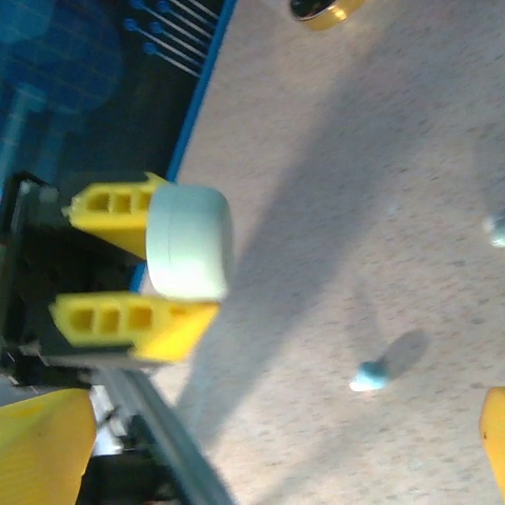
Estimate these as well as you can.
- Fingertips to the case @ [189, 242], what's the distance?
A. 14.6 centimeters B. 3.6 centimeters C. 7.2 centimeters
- C
